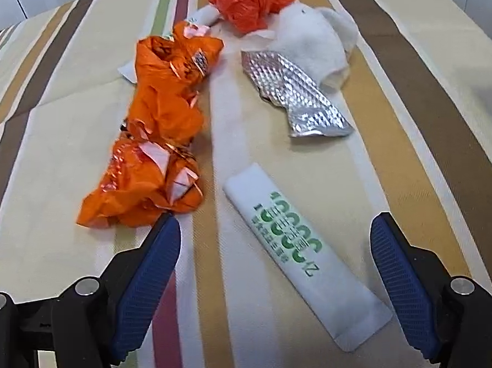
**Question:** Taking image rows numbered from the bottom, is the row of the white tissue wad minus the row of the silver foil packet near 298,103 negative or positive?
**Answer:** Positive

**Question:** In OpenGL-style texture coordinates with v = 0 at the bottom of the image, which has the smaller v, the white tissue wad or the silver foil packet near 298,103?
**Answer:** The silver foil packet

